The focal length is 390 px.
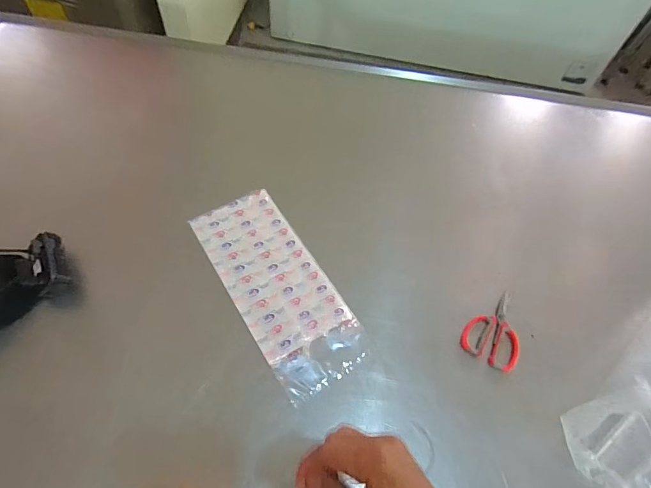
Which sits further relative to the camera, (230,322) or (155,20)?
(155,20)

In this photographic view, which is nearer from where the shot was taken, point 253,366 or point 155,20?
point 253,366

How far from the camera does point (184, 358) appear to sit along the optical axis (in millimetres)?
596

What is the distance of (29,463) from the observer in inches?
20.71

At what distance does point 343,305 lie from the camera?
651 millimetres

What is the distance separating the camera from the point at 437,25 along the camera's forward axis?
2259mm

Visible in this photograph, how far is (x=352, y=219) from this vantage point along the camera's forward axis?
86.7 centimetres

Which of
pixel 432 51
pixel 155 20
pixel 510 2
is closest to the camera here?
pixel 155 20

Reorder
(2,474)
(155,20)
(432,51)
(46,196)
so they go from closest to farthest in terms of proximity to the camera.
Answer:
(2,474) → (46,196) → (155,20) → (432,51)

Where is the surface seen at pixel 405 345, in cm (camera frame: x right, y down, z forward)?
(13.1, 16.6, 64.0)

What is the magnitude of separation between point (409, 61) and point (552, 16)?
29.65 inches

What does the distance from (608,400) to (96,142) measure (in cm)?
98.0

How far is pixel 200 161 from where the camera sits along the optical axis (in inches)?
32.00

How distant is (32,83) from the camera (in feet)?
2.886

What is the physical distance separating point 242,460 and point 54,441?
0.261 meters

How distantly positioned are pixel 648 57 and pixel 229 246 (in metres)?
2.503

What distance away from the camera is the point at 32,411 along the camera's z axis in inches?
22.20

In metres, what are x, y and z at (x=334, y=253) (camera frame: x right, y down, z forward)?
(0.019, 0.022, 0.850)

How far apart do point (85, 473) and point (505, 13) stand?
8.415 feet

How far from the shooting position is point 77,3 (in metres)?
1.453

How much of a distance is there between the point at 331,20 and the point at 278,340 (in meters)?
2.194

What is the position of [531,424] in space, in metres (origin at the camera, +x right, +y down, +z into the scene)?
(0.303, 0.266, 0.580)
